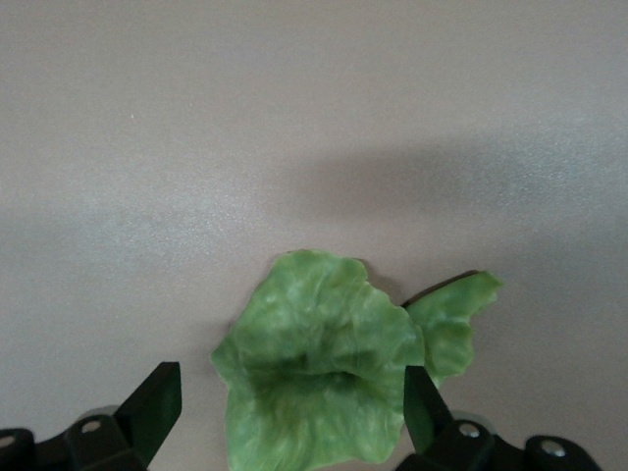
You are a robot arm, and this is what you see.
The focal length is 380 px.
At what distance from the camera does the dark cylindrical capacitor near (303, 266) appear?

not in view

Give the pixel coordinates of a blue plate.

not visible

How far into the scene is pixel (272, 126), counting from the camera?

0.174 m

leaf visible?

yep

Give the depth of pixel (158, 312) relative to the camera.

0.186 m

